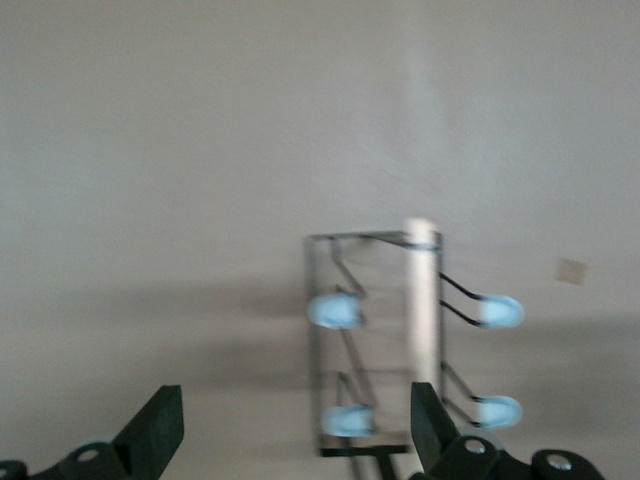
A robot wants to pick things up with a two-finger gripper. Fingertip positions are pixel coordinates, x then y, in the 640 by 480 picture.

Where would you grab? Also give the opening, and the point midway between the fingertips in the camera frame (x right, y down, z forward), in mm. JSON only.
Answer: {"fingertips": [[339, 388], [358, 442]], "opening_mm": 61, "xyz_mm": [26, 174, 393]}

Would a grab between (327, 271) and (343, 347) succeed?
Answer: Yes

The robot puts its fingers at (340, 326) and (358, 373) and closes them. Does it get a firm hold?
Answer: No

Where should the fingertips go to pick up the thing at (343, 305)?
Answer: [[330, 285], [345, 334]]

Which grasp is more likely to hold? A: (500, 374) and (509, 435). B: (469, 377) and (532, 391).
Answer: A

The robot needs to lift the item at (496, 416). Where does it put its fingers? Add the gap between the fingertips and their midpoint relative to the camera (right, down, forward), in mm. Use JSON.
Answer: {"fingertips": [[483, 375], [501, 433]], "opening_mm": 66, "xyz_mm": [175, 166, 398]}

